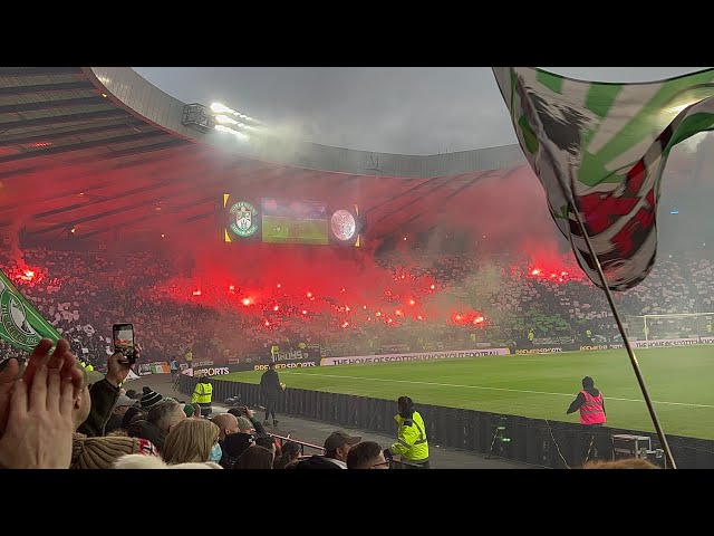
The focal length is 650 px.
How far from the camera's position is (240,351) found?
37562 millimetres

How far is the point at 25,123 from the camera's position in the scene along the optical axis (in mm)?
23531

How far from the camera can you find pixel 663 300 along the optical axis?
149 feet

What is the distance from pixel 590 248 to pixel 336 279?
140 ft

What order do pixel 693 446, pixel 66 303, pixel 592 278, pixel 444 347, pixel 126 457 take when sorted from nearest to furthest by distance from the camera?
1. pixel 126 457
2. pixel 592 278
3. pixel 693 446
4. pixel 66 303
5. pixel 444 347

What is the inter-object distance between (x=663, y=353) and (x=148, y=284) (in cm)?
2806

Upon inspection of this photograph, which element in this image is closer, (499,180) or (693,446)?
(693,446)

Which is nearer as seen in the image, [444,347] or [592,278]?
[592,278]

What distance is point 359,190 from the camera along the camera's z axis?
40.0 metres

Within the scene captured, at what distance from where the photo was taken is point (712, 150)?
135ft

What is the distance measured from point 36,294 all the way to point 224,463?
29.6 metres

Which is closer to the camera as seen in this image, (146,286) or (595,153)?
(595,153)

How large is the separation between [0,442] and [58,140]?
27.4 metres

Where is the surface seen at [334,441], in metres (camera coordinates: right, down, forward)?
(-0.21, 1.57, 5.82)

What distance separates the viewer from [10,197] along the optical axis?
29641 millimetres

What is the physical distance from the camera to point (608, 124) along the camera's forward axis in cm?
395

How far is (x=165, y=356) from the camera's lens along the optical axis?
1351 inches

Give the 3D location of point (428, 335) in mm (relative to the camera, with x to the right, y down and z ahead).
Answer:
(4870, 4568, 43656)

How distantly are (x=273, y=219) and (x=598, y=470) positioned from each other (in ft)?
119

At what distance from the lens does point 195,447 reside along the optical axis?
3654 millimetres

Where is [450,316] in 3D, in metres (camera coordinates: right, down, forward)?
(6.76, 3.52, 46.81)

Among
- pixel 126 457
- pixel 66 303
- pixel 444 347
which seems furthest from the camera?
pixel 444 347

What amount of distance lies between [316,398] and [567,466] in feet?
27.8
